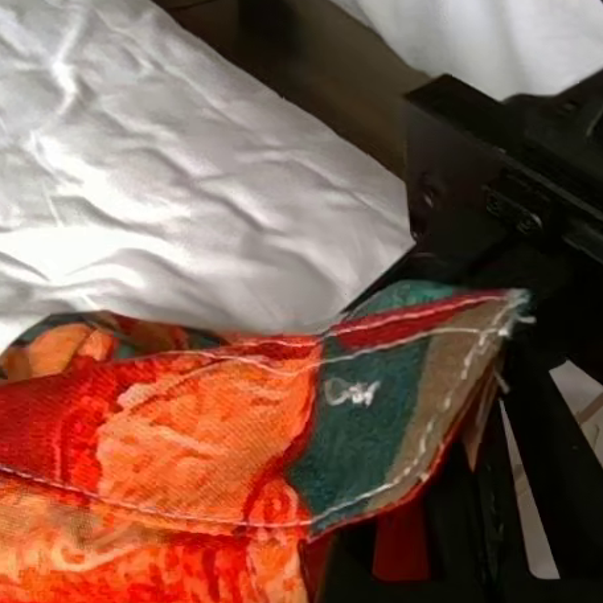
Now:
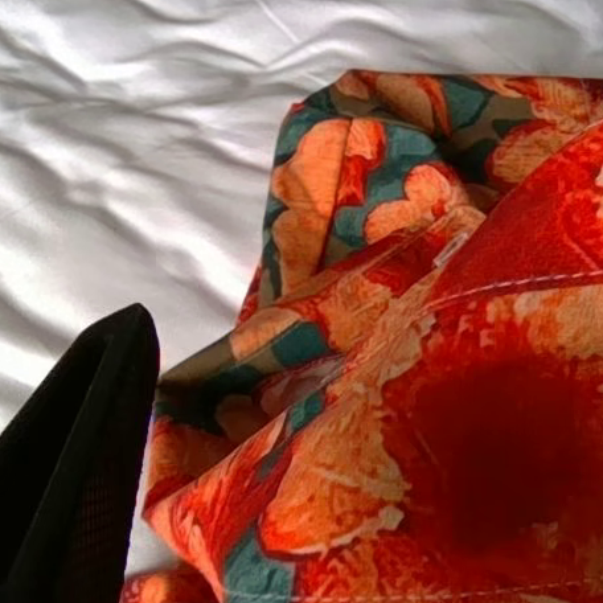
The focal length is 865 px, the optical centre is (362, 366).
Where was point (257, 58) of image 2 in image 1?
[44, 272]
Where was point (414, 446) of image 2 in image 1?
moved
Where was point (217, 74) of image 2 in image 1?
[4, 283]
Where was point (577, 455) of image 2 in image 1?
moved
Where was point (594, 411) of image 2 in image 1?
moved
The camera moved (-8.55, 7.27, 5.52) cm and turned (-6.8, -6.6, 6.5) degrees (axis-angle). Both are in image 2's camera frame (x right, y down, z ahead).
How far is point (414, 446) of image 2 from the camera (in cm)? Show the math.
Match in image 1: it moved, so can't triangulate
Estimated depth: about 13.8 cm
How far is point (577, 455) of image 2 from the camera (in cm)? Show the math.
Match in image 1: it moved, so can't triangulate
Estimated depth: about 13.6 cm
